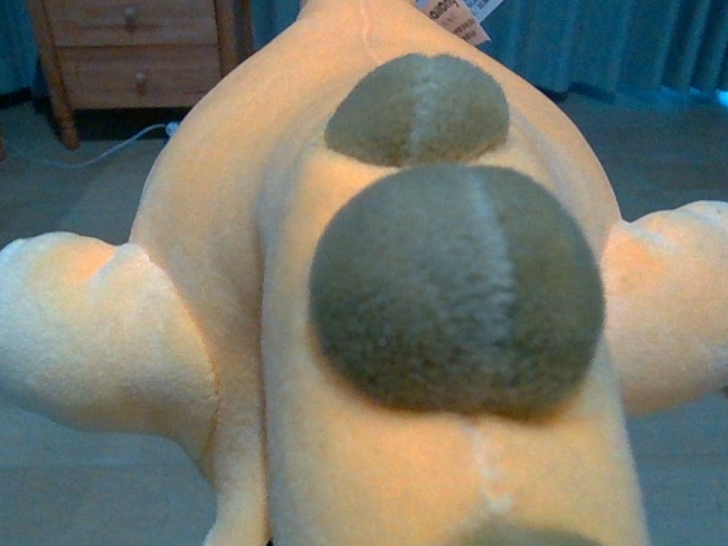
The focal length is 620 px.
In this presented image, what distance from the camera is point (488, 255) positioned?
51 millimetres

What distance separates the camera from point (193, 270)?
0.118 m

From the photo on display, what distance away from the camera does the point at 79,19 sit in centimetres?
131.2

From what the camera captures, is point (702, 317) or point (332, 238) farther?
point (702, 317)

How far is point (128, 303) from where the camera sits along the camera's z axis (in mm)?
120

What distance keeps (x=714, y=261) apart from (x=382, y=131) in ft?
0.327

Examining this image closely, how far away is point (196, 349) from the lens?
118 millimetres

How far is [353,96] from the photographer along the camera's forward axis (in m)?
0.070

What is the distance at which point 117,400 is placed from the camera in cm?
12.0

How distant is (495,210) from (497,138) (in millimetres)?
18

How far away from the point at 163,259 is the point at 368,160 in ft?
0.239

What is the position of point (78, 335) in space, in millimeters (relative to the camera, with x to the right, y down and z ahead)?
(-56, 12, 118)

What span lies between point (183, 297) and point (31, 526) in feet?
2.306

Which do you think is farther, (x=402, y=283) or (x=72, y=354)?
(x=72, y=354)

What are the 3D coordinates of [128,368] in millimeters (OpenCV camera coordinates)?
(-45, 18, 117)

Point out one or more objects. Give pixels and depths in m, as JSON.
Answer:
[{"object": "plush toy", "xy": [235, 267], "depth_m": 0.111}]

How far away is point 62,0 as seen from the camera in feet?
4.229
